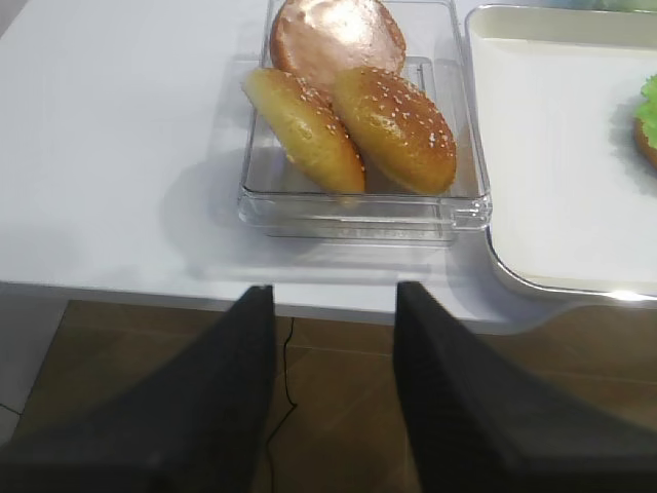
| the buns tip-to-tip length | 9.4cm |
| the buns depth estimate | 27.9cm |
